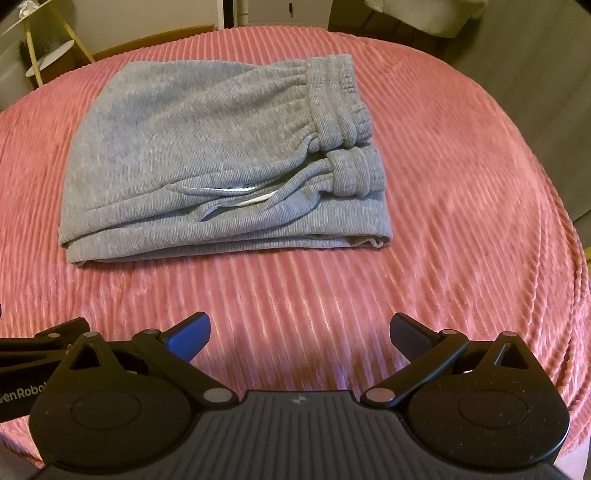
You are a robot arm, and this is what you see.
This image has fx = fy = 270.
Q: Tell me which of pixel <454, 82> and pixel <303, 149> sits nearer to the lens.
A: pixel <303, 149>
Q: How far away from the viewer does pixel <181, 260> sit?
A: 6.7 inches
Q: Please compute the straight-line distance between pixel <91, 235> and pixel <252, 241>.
A: 4.4 inches
